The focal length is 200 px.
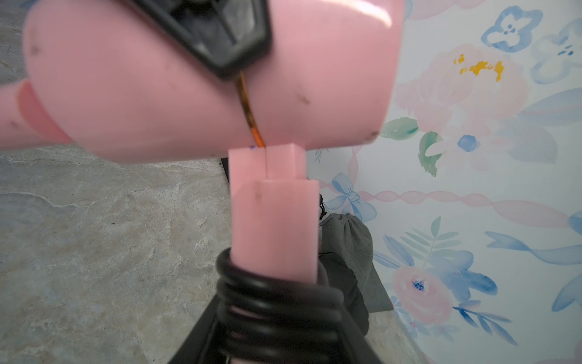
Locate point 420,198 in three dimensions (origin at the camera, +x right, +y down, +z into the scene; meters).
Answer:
(0.309, 0.033, 0.442)

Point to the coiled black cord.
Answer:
(276, 302)

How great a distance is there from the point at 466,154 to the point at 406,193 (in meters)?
0.125

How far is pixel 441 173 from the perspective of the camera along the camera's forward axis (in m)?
0.409

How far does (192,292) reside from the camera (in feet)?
1.099

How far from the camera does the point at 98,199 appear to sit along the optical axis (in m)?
0.326

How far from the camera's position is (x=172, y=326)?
0.985 ft

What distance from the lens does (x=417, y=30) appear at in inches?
15.10

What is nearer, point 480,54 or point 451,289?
point 480,54

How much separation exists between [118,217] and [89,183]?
0.069 metres

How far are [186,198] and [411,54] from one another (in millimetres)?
513

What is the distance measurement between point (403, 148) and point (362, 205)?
16.0 cm

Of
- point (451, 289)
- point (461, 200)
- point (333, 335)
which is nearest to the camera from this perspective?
point (333, 335)

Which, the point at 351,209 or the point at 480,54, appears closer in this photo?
the point at 480,54

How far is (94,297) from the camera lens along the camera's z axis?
0.272m

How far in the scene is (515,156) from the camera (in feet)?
1.117

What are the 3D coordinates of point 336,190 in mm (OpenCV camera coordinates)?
(161, 22, 562)

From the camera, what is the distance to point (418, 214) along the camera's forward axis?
0.452 meters
